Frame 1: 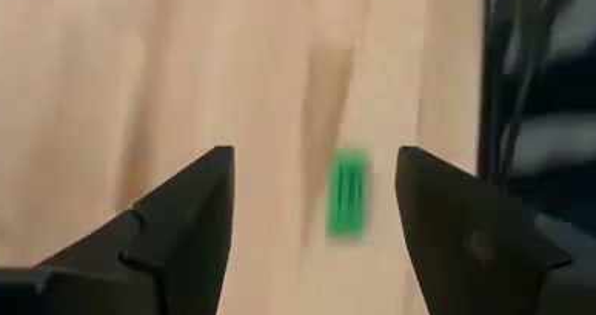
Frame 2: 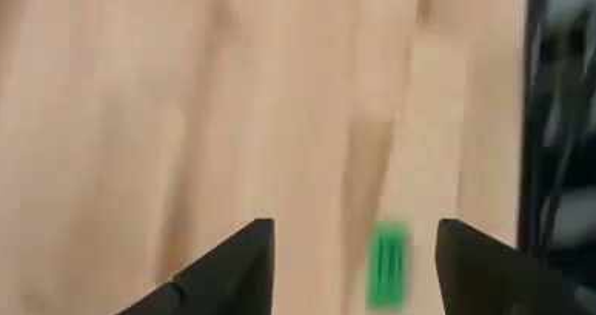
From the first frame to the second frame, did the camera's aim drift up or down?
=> Up
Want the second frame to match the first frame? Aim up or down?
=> Down
